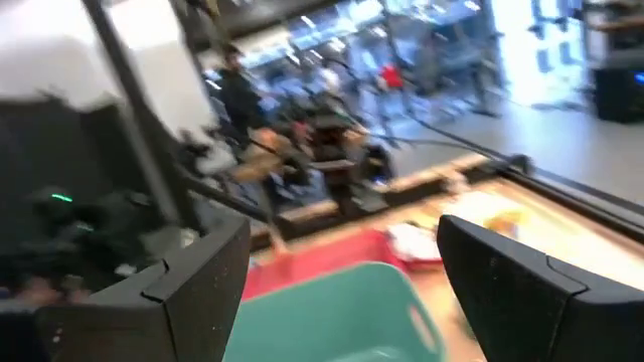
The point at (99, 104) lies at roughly 2.90 m from the camera.
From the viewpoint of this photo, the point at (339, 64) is 3.86 m away.
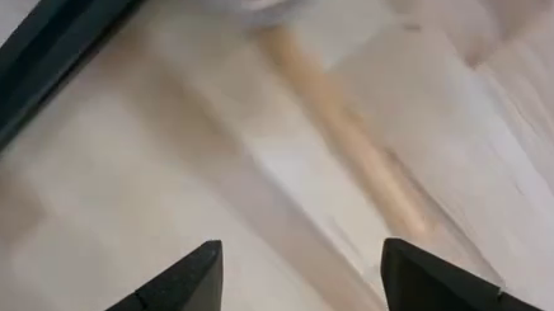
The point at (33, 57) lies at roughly 0.15 m from the camera.
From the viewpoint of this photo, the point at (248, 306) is 0.20 m away.
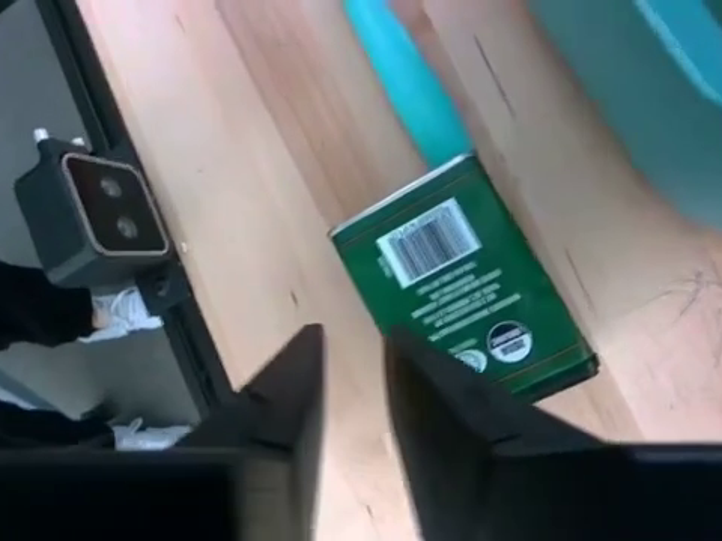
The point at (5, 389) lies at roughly 1.08 m from the camera.
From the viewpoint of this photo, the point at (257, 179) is 0.21 m away.
